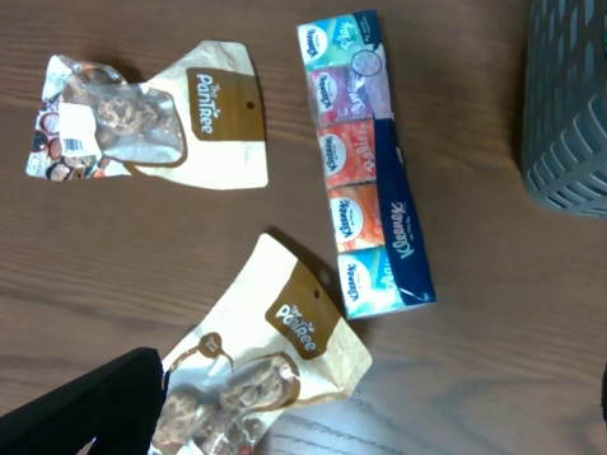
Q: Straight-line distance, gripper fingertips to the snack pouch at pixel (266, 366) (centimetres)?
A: 27.3
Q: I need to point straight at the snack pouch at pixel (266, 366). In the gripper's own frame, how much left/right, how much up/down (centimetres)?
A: 7.7 to the left and 18.4 down
